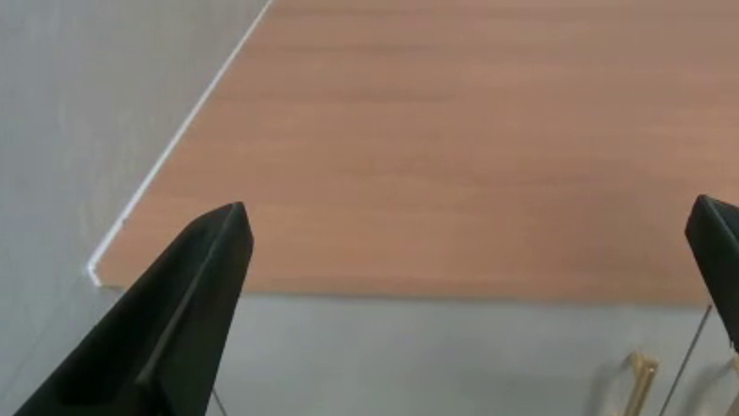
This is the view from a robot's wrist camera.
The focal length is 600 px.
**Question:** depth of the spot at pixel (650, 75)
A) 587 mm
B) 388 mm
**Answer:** A

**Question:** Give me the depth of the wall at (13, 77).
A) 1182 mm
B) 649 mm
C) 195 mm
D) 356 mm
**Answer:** D

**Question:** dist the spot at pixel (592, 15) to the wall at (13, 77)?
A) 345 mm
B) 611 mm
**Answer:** B

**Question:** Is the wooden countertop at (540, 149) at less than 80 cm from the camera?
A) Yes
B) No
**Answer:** A

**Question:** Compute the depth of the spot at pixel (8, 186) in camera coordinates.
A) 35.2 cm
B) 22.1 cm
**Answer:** A

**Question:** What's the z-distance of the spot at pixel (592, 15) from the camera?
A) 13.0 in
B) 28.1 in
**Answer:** B

